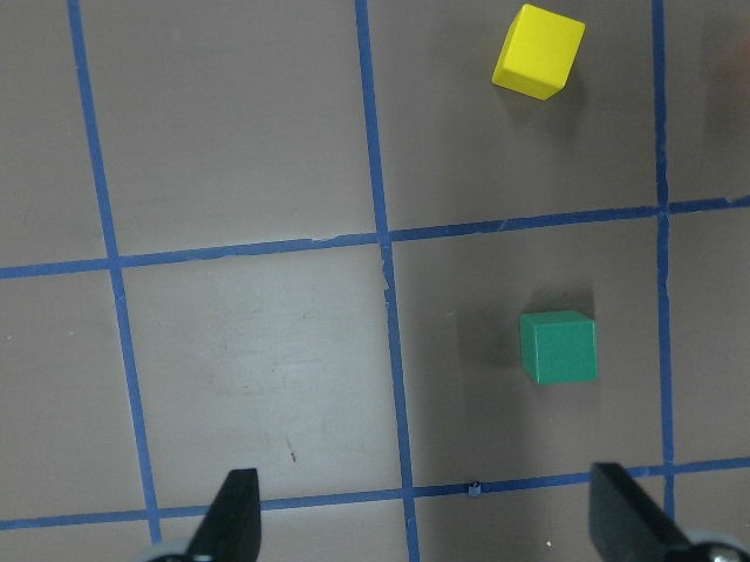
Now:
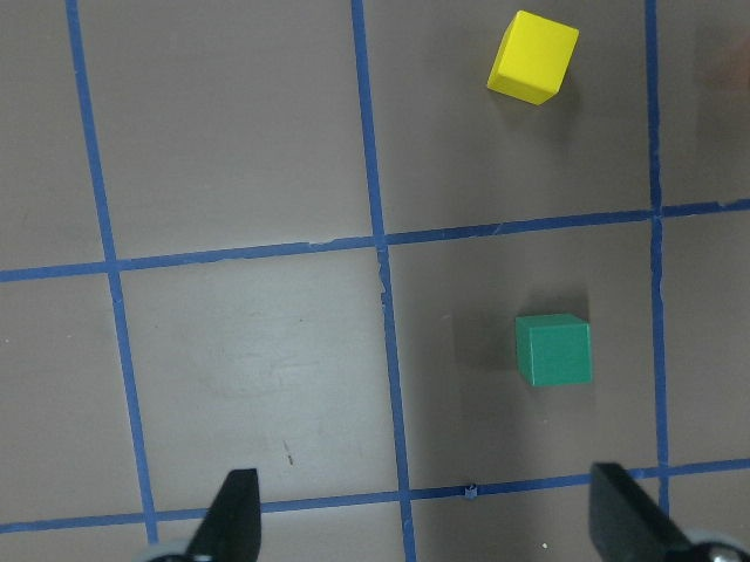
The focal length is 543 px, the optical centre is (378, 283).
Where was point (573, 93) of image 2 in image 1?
[579, 87]
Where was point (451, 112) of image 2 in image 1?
[456, 108]
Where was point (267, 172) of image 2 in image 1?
[270, 168]
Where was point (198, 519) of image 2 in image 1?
[200, 517]
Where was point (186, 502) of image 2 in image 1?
[189, 500]
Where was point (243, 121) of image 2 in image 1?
[245, 116]
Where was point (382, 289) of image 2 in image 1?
[386, 286]
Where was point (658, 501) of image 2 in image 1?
[661, 500]
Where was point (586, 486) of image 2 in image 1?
[586, 485]
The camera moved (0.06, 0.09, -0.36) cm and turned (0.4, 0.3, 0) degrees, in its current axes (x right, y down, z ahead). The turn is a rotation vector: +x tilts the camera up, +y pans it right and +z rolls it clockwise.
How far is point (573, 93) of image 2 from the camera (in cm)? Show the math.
In image 1: (579, 87)
Lens distortion: small
Without the rotation = (579, 87) rotated by (-0.4, -0.3, 0) degrees = (575, 92)
Parallax in x = 575 − 573 = 2 px, too small to triangulate
Depth ≈ 46.0 cm
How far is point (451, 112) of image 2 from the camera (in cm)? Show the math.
In image 1: (456, 108)
Lens distortion: small
Without the rotation = (456, 108) rotated by (-0.4, -0.3, 0) degrees = (453, 112)
Parallax in x = 453 − 451 = 2 px, too small to triangulate
Depth ≈ 46.3 cm
